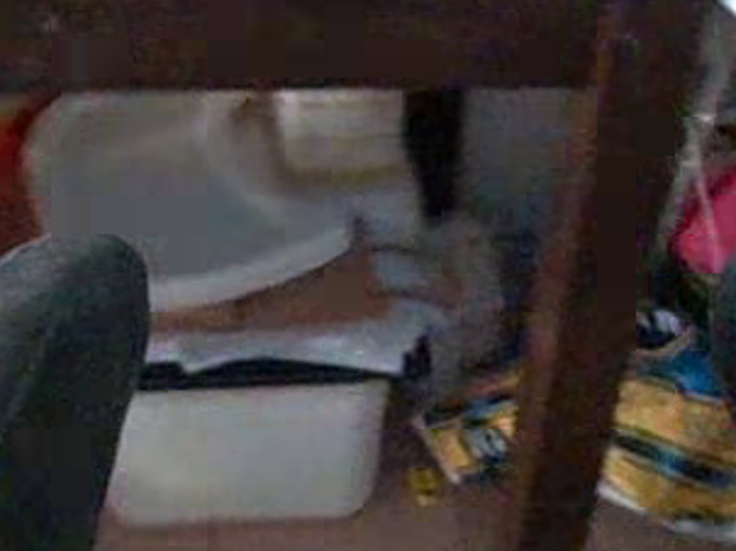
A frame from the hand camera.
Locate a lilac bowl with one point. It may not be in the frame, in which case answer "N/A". N/A
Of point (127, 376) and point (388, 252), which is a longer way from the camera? Point (388, 252), it's more distant.
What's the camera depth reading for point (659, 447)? 0.905 m.
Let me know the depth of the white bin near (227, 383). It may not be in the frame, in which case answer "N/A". 0.937 m.
